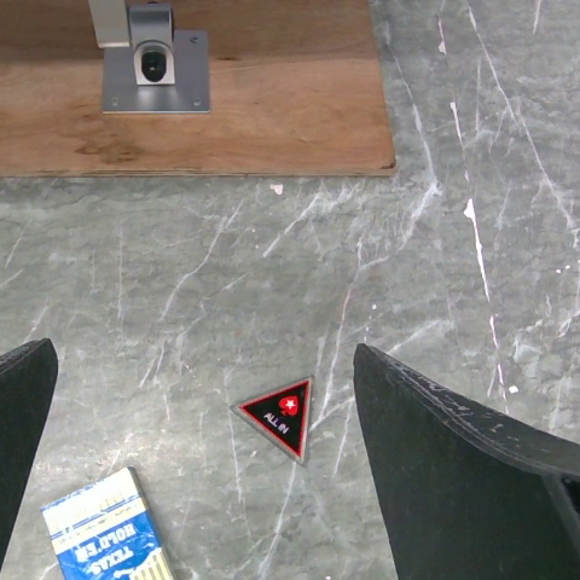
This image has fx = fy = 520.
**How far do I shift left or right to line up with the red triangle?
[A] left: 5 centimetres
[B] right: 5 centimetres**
B

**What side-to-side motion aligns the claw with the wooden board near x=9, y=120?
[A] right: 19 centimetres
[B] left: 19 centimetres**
B

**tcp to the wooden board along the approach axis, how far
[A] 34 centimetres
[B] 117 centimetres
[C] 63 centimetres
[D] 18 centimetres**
A

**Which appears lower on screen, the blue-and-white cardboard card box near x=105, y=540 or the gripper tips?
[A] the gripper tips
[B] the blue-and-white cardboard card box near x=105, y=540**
B

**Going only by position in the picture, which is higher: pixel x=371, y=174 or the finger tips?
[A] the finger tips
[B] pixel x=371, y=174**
B

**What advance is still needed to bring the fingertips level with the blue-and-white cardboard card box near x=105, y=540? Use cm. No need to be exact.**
1 centimetre

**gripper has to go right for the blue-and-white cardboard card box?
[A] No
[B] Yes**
A

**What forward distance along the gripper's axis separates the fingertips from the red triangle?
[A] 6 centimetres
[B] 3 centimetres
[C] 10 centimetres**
C

